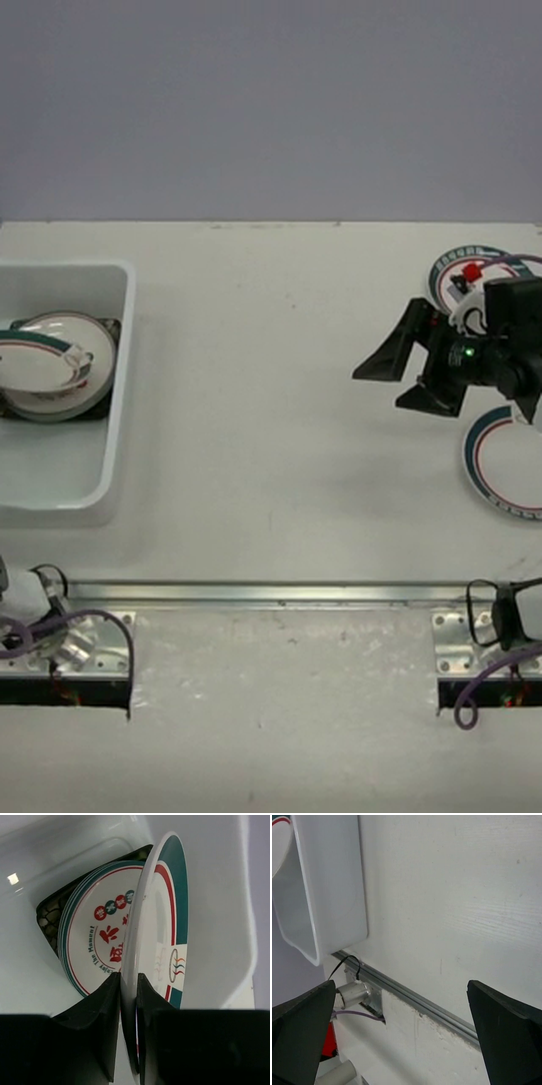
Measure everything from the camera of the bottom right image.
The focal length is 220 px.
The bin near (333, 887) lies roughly 36.4 cm from the fingertips.
